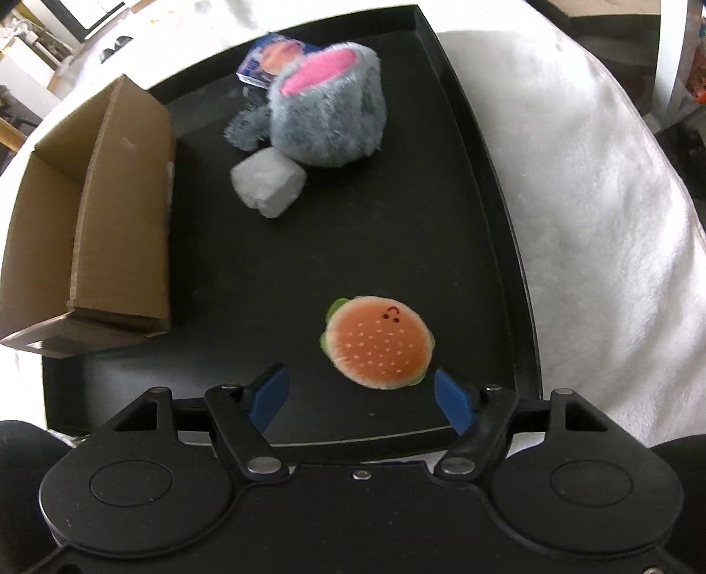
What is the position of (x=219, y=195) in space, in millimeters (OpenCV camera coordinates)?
(-107, -69, 218)

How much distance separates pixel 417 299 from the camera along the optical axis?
0.187 meters

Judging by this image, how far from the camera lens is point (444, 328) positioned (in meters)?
0.182

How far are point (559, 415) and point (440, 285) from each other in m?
0.123

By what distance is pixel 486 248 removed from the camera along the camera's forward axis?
0.606 feet

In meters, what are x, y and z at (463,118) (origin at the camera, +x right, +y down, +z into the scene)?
(0.066, -0.113, 0.189)

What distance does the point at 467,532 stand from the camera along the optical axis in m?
0.039

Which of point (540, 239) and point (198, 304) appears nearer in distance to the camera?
point (540, 239)

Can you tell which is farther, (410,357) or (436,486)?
(410,357)

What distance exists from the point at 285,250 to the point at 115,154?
13.8 centimetres

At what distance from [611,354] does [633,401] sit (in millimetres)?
42

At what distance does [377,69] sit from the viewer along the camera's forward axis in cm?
16.5

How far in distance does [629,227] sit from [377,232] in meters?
0.178

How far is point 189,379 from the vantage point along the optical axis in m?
0.196

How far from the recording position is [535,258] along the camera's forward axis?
0.178 metres

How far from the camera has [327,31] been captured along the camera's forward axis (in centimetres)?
22.4

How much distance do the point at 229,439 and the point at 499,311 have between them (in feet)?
0.522

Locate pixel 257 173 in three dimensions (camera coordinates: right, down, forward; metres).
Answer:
(-0.067, -0.072, 0.189)

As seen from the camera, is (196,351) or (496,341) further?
(196,351)

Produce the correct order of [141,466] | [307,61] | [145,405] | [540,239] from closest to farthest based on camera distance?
[141,466] → [145,405] → [307,61] → [540,239]

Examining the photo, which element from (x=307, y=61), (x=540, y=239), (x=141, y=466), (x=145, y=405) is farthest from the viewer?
(x=540, y=239)

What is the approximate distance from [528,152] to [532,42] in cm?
14.7

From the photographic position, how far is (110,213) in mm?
151
